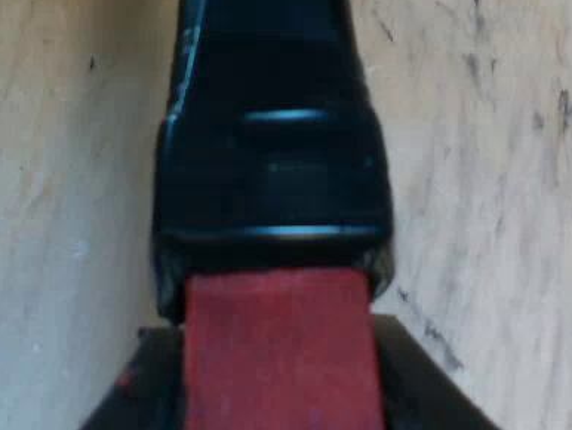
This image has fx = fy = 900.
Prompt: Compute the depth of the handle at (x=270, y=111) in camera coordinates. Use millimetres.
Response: 103 mm

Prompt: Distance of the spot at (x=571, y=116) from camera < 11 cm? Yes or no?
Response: no

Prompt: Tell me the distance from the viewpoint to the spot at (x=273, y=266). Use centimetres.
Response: 9.6 cm

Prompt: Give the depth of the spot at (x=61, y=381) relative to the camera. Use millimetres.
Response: 213 mm

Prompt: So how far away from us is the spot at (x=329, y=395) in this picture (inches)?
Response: 3.5 in

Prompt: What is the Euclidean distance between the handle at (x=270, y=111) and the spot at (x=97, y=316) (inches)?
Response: 5.1 in

